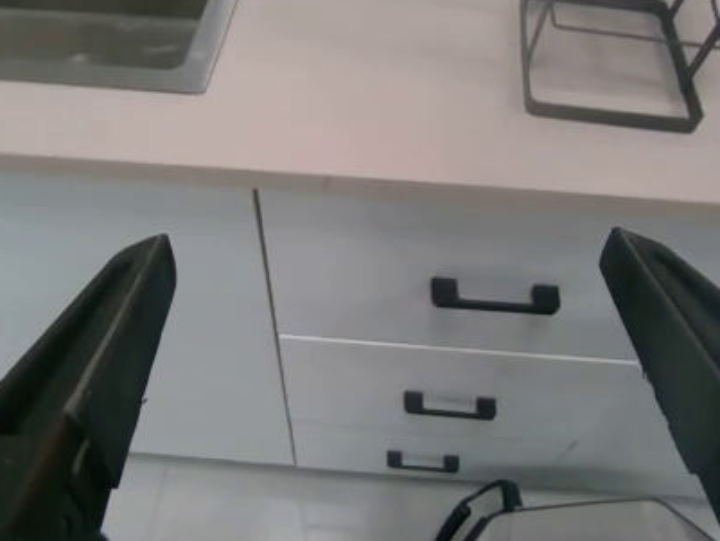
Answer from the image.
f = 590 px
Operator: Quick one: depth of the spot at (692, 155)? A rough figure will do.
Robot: Estimated at 39 centimetres.
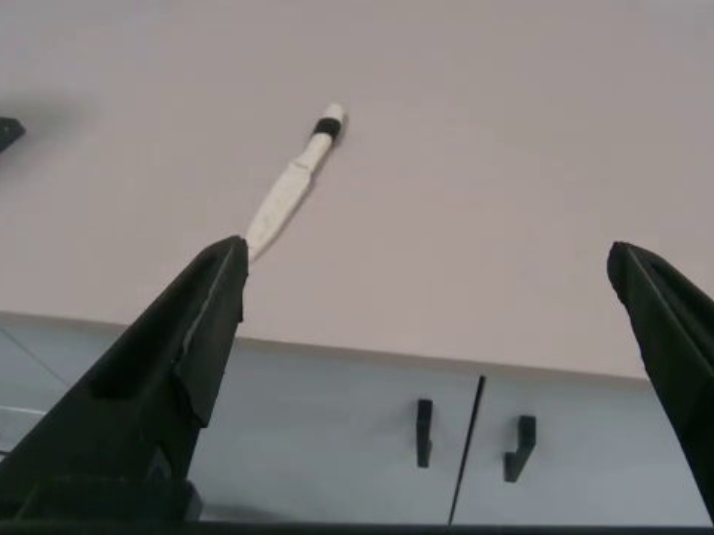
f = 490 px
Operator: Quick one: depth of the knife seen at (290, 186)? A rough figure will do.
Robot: Estimated at 42 centimetres.
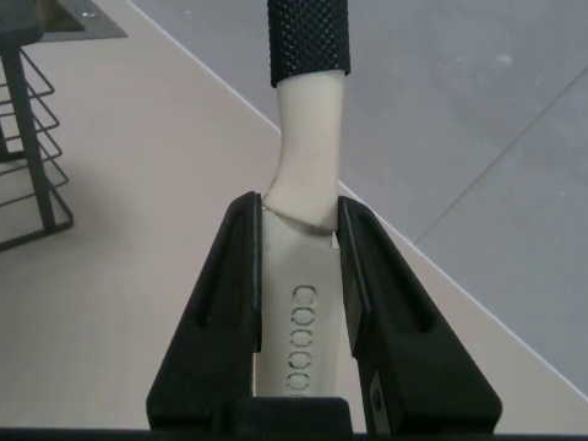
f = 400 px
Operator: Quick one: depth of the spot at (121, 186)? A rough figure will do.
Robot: Estimated at 52 centimetres.
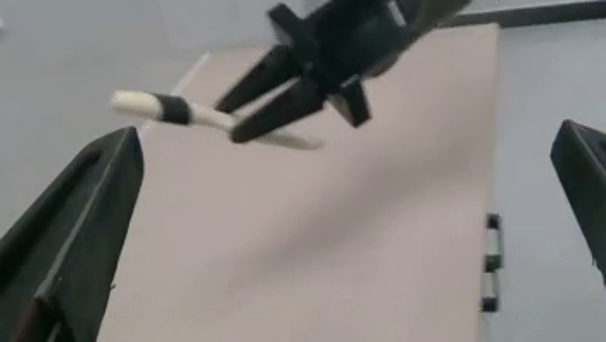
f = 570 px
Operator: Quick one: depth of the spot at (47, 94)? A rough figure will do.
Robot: Estimated at 81 centimetres.
